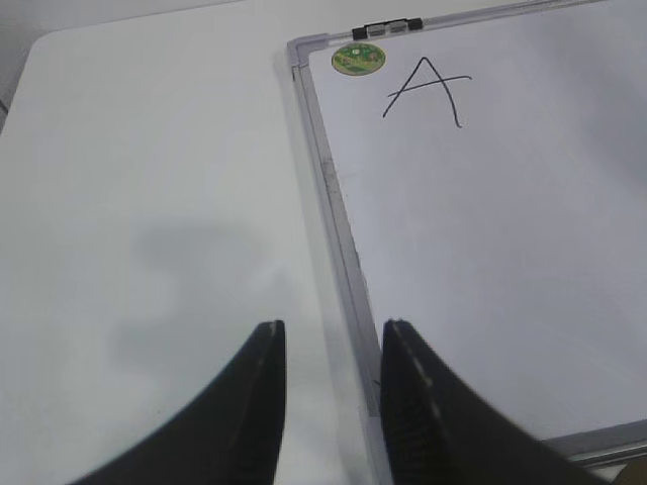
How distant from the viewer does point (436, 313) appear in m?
0.345

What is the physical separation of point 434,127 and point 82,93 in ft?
1.228

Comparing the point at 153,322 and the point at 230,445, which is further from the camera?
the point at 153,322

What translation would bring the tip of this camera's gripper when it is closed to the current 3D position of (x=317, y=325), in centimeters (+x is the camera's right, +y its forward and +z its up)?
(-0.7, 23.6, -3.6)

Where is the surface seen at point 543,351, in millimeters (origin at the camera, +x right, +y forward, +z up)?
(142, 324, -81)

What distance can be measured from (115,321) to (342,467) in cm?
19.4

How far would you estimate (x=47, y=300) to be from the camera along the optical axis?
15.24 inches

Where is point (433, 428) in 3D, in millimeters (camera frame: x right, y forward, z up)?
(16, 75, -30)

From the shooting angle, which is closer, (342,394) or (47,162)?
(342,394)

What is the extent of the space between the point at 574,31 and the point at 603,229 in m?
0.254

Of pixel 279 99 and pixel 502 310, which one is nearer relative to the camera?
pixel 502 310

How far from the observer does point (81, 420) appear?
32.9 cm

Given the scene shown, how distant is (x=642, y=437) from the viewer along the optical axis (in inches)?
11.37

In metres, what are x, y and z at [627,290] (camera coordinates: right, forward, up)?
(0.208, 0.344, -0.044)

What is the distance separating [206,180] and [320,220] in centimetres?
11.6

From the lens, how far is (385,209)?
0.401m

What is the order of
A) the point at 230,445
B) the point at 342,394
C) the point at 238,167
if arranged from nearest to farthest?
the point at 230,445 → the point at 342,394 → the point at 238,167

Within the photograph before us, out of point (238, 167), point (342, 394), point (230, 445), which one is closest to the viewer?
point (230, 445)

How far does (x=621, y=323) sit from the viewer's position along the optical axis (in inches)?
13.03

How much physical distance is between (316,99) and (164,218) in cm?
18.6

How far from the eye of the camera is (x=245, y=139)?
1.562 feet

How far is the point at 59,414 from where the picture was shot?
33.3 cm

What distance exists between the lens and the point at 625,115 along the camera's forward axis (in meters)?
0.441

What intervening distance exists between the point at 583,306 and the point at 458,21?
34.5cm

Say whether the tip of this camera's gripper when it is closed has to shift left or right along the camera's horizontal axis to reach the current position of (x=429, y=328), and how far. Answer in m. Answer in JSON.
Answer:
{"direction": "right", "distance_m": 0.069}

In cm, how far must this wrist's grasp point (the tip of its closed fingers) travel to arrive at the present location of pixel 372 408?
21.2

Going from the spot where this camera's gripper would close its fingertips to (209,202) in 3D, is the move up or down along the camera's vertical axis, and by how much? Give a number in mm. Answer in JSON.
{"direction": "up", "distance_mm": 56}
